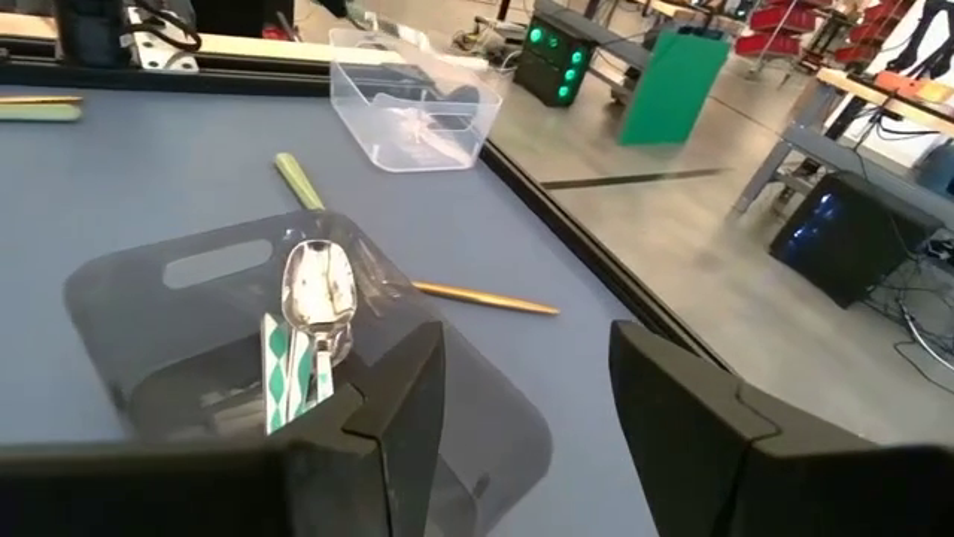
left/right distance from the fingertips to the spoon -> Around 3.8 inches left.
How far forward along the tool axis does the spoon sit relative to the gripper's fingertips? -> 5.8 inches along the approach axis.
